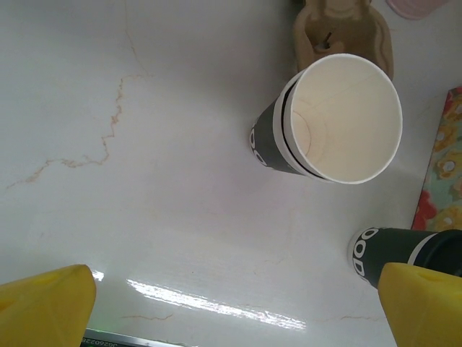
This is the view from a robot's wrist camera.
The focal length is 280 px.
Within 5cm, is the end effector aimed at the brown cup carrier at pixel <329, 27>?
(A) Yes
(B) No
(B)

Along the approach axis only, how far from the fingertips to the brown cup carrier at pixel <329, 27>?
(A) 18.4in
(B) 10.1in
(B)

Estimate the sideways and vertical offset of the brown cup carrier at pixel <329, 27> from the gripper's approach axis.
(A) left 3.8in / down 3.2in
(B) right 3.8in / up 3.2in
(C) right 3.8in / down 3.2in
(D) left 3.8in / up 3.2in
(B)

